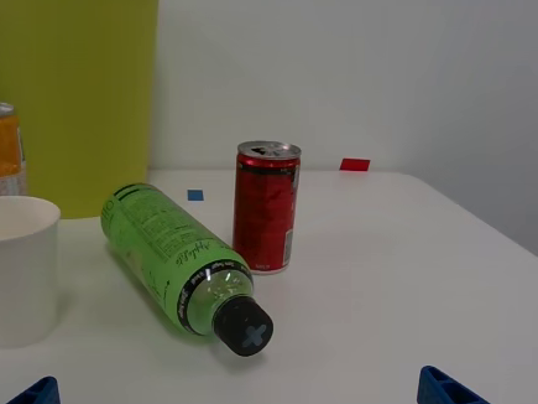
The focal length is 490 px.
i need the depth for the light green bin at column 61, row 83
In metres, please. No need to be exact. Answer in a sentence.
Looking through the camera, the light green bin at column 61, row 83 is about 0.44 metres away.
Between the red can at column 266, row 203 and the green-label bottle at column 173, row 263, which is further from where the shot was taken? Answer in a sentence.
Depth comparison of the green-label bottle at column 173, row 263 and the red can at column 266, row 203: the farther is the red can.
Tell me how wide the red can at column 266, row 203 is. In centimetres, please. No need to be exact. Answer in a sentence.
For the red can at column 266, row 203, the width is 5 centimetres.
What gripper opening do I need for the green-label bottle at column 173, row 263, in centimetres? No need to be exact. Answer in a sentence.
A gripper closing on the green-label bottle at column 173, row 263 needs an opening of about 6 centimetres.
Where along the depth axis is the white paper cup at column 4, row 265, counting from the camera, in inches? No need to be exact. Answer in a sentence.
Looking through the camera, the white paper cup at column 4, row 265 is about 11 inches away.
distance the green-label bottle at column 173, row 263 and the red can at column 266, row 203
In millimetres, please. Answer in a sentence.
Between the green-label bottle at column 173, row 263 and the red can at column 266, row 203, the distance is 107 millimetres.
